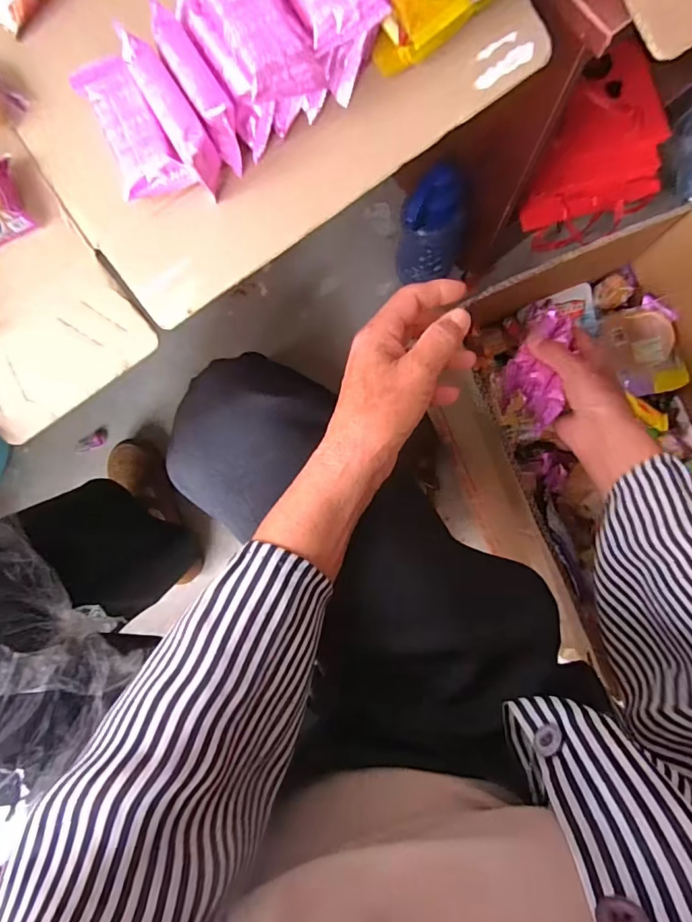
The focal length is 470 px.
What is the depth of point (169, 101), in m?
0.277
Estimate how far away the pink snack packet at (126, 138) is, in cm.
30.9
